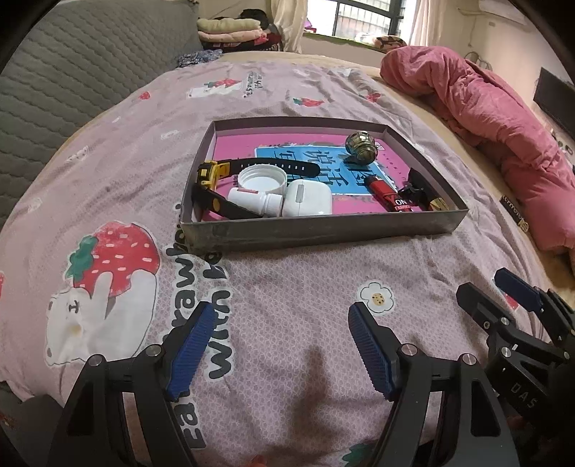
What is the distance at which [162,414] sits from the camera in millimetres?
40

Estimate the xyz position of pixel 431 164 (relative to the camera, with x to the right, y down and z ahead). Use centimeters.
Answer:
(20.4, -10.0, 25.7)

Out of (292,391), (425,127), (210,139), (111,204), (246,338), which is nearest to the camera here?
(292,391)

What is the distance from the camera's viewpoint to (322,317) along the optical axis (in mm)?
159

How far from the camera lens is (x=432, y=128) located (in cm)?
51.7

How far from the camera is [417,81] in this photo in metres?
0.628

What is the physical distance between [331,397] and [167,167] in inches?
12.04

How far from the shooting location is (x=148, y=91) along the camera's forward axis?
1.585 ft

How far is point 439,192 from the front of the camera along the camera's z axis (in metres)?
0.243

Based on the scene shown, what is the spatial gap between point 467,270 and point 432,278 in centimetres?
5.1

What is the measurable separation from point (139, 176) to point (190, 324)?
0.799 feet

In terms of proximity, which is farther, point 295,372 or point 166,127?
point 166,127

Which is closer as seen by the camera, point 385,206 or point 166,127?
point 385,206

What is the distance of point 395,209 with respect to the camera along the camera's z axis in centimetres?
21.4

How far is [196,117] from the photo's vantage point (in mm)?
363

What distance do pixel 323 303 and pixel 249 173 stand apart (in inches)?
5.85

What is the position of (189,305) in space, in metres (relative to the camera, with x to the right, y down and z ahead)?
(-0.074, 0.053, 0.150)

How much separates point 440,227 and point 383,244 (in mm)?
83

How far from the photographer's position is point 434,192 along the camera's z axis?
224mm

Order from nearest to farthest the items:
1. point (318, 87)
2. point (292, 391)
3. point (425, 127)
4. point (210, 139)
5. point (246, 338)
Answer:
1. point (292, 391)
2. point (246, 338)
3. point (210, 139)
4. point (425, 127)
5. point (318, 87)

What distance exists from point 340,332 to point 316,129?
30.7cm

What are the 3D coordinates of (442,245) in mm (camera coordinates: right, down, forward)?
(169, 11, 201)

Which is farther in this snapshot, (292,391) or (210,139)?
(210,139)
